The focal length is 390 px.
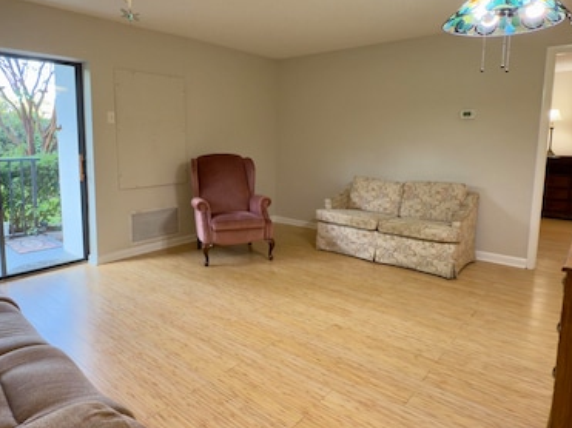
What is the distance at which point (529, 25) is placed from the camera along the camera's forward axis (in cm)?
225

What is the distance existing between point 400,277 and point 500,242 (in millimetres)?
1255

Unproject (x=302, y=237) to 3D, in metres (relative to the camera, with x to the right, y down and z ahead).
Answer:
(0.19, 0.28, 5.12)

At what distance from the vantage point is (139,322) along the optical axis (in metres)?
2.71

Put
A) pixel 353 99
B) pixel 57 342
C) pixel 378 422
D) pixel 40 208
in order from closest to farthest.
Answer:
pixel 378 422
pixel 57 342
pixel 40 208
pixel 353 99

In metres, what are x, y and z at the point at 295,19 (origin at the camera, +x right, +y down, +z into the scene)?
(0.07, -1.85, 3.60)

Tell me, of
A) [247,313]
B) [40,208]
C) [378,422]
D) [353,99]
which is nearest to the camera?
[378,422]

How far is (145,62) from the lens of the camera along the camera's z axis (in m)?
3.92

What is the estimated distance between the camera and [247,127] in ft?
17.2

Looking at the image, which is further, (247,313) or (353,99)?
(353,99)

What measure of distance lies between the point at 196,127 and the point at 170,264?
1.65 m

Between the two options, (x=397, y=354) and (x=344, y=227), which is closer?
(x=397, y=354)

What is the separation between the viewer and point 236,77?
4.95m

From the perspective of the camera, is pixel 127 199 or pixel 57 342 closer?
pixel 57 342

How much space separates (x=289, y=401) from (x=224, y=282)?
5.31ft

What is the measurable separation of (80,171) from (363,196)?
3.10m

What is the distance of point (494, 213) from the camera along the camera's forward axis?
4187 millimetres

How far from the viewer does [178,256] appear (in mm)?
4210

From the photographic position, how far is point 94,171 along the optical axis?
3702 mm

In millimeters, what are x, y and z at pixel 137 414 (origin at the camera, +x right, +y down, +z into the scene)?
(-689, 915, 1845)

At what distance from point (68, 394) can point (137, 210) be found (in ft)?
10.4

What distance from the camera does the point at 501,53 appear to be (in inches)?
156

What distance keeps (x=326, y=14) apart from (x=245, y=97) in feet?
6.23
